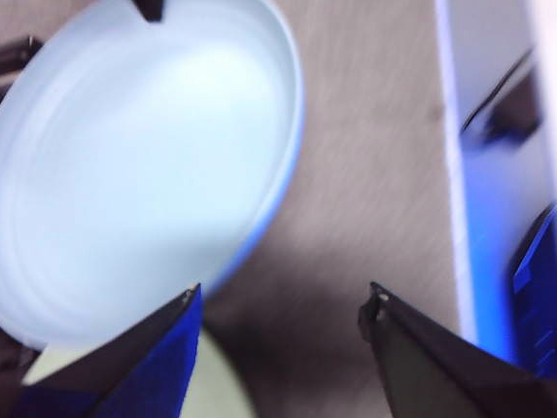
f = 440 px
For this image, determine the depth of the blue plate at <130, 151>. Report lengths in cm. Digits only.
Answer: 26.8
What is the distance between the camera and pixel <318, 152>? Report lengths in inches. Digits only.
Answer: 11.4
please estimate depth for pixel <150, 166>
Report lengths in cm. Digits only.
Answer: 25.8
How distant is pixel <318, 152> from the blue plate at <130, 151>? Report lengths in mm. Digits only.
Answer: 117
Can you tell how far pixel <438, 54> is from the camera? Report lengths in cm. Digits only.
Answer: 27.7
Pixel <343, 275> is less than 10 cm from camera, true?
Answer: No.
